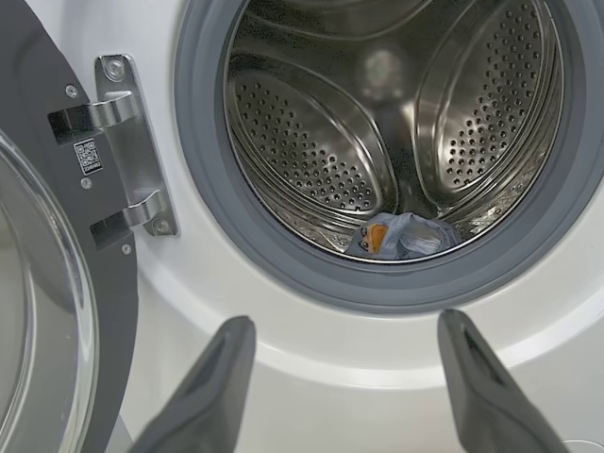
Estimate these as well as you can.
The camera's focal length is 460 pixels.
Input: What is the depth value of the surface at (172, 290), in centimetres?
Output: 40.6
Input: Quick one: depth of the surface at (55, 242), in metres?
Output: 0.246
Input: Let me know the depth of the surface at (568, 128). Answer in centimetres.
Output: 33.7
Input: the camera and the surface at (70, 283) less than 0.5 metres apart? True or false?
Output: true
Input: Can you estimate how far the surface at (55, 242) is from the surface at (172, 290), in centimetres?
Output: 16.7
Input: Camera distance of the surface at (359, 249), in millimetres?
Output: 493
